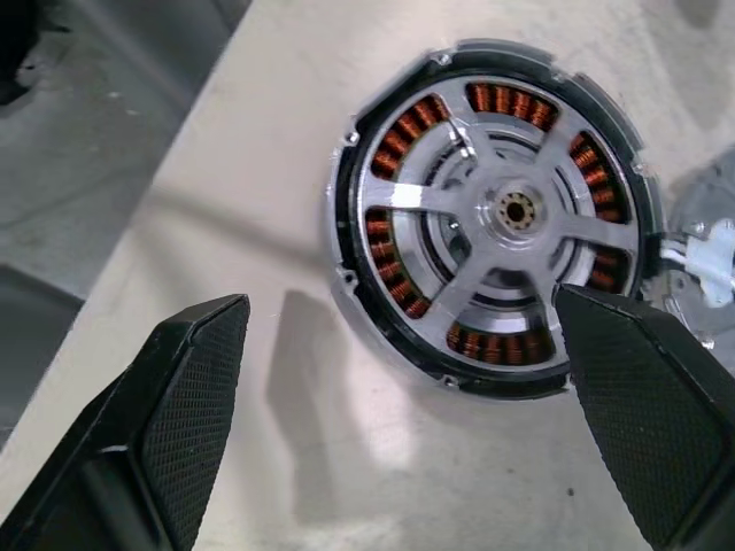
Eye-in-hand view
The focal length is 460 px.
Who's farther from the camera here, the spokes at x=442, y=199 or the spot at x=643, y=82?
The spot at x=643, y=82

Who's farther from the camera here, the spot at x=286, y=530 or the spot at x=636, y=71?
The spot at x=636, y=71

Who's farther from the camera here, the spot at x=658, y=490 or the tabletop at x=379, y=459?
The tabletop at x=379, y=459

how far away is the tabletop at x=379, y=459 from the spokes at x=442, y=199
78 millimetres

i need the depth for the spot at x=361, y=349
138 millimetres

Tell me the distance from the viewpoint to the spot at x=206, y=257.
135 millimetres

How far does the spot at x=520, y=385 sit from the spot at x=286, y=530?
78 millimetres

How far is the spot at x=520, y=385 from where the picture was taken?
121 millimetres

